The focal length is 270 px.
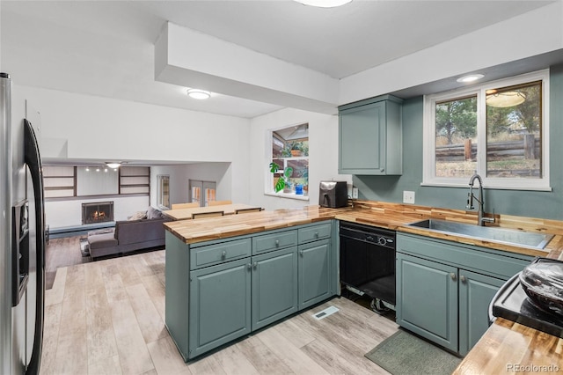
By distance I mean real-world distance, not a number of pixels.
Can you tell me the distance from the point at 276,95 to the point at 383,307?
7.65 feet

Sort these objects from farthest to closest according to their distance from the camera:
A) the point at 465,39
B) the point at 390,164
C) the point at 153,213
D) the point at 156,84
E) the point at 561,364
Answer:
the point at 153,213
the point at 156,84
the point at 390,164
the point at 465,39
the point at 561,364

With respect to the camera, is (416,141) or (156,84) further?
(156,84)

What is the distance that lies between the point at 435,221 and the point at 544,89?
131cm

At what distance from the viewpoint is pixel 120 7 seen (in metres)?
1.82

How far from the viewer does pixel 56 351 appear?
6.82ft

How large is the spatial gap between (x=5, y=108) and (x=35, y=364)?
0.99 m

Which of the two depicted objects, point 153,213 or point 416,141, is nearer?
point 416,141

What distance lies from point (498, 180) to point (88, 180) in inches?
404

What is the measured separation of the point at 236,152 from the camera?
17.3 ft

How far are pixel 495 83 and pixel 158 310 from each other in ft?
12.2

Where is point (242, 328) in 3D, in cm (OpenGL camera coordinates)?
(-31, -112, -217)

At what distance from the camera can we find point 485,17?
1.94 m

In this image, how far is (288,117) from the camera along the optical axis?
4441 mm

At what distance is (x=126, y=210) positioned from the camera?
946 centimetres

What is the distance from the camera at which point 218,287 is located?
6.65 feet

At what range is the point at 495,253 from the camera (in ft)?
5.75

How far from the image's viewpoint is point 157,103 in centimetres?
422

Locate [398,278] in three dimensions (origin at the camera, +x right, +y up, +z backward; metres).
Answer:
(0.98, -0.77, -2.30)

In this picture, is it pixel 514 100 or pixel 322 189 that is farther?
pixel 322 189

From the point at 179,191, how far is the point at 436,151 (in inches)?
262

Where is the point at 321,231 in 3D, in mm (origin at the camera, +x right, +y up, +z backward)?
(400, -444, -2727)

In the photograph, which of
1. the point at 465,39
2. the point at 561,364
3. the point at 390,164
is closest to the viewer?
the point at 561,364
